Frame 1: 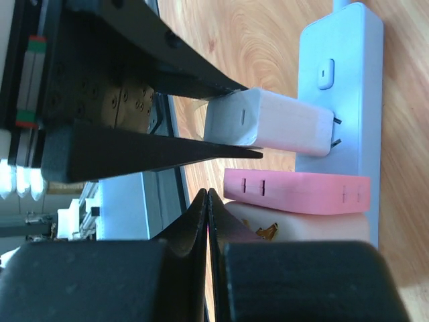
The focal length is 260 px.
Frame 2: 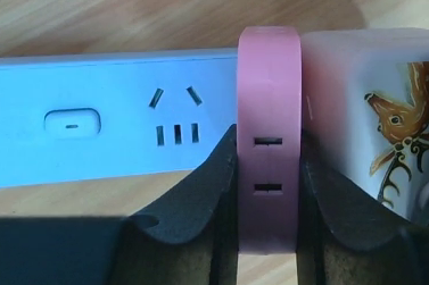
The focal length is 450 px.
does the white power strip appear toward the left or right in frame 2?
left
